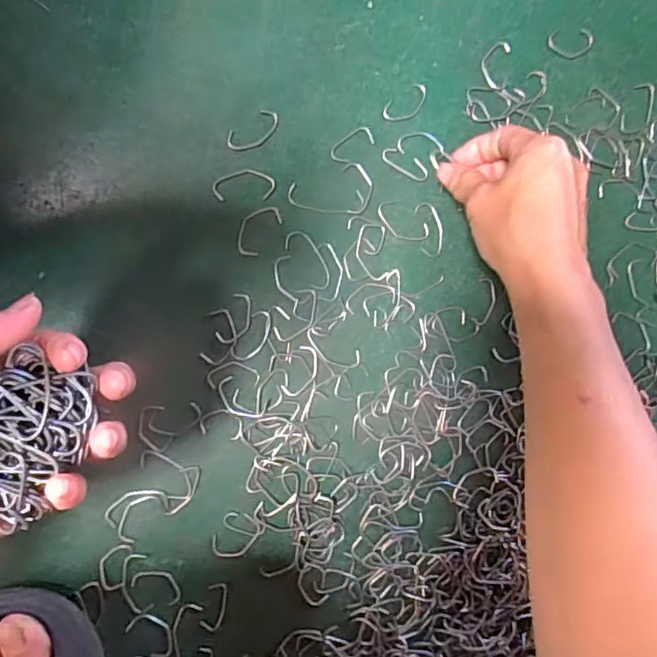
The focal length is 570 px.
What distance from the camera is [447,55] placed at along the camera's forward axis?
376 millimetres

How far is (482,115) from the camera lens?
38.1 centimetres

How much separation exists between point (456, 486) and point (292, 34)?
31.7cm

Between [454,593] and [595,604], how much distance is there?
19.2cm

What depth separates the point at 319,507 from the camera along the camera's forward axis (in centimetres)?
37.4

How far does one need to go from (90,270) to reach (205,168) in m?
0.10

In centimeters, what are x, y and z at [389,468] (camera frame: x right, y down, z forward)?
(4.1, 9.4, 38.1)

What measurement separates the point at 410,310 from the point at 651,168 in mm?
201

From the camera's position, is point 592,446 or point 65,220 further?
point 65,220

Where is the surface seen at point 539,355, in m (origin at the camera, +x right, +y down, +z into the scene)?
(0.098, 0.012, 0.263)

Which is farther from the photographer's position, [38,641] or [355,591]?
[355,591]

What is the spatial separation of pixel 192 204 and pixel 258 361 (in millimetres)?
107

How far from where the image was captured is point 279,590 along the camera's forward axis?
0.37 metres

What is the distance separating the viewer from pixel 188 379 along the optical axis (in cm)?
35.9

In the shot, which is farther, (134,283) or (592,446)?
(134,283)

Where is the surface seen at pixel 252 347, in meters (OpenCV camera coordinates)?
(-0.049, 0.012, 0.364)

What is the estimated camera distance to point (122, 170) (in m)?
0.35

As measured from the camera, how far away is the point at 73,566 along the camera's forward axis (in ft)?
1.17

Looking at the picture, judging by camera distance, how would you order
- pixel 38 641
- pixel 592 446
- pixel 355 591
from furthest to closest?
pixel 355 591 > pixel 38 641 > pixel 592 446

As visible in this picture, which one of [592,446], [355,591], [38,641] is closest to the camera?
[592,446]

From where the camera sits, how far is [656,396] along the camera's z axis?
0.41 m

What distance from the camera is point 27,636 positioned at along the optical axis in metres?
0.32

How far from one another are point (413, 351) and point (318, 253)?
3.60 inches
